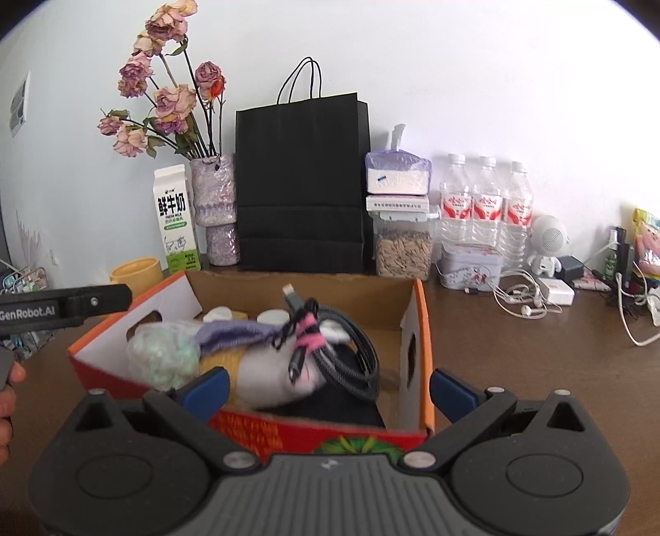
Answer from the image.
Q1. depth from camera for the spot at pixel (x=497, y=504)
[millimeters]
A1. Estimated at 38 millimeters.

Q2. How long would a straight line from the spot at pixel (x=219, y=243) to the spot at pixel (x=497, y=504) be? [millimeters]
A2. Looks like 657 millimeters.

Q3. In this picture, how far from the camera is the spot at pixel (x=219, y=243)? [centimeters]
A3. 62.0 centimeters.

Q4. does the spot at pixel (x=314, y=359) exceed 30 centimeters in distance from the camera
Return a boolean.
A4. False

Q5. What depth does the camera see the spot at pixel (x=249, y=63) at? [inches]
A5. Roughly 20.7 inches from the viewpoint.

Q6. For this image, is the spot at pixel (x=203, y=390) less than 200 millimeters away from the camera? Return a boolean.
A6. True

